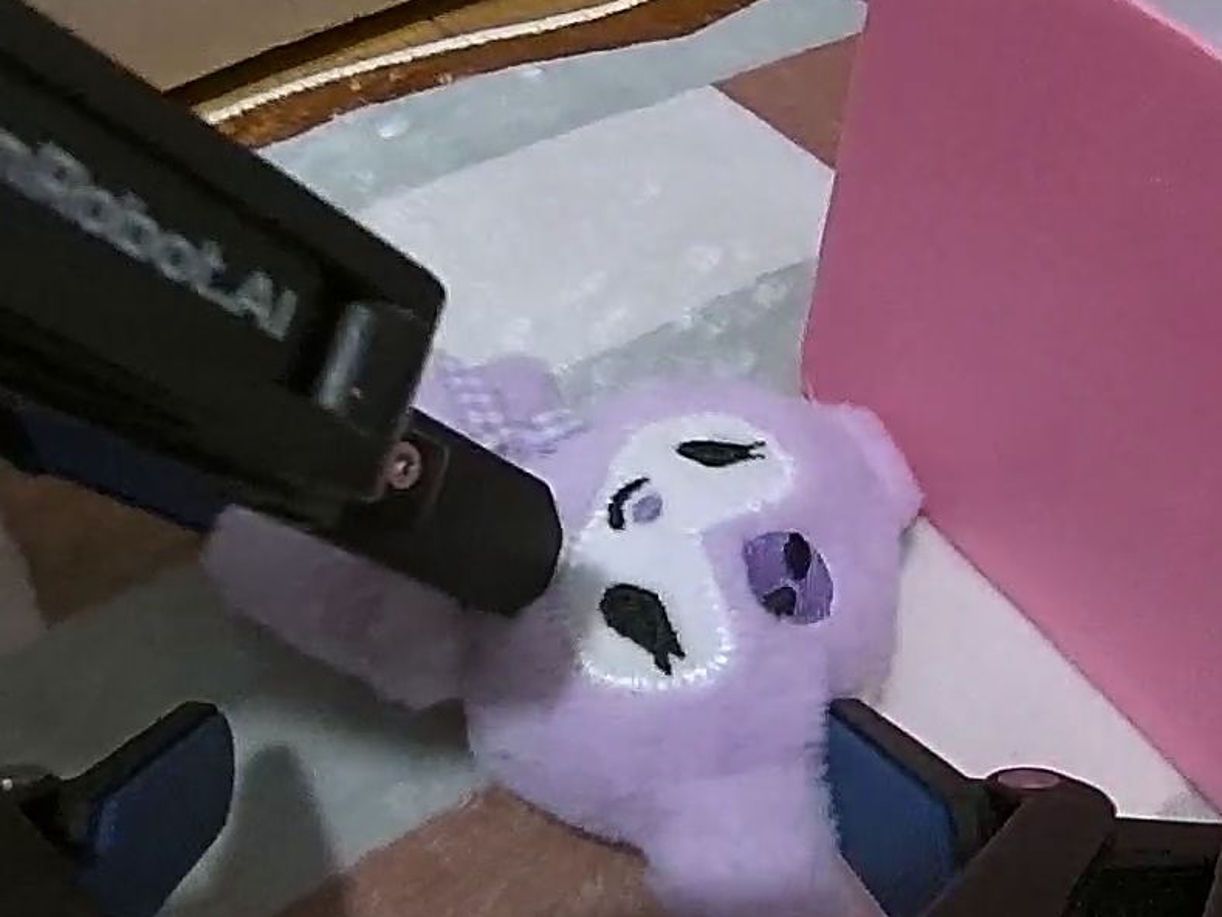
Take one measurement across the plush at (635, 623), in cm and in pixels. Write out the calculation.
Actual size ≈ 7.3 cm
Endpoints: (511, 792), (802, 397)
Size in the image = √((802 − 511)² + (792 − 397)²) = 491 px
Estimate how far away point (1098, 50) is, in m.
0.122
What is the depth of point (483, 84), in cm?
28.8
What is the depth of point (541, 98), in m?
0.285
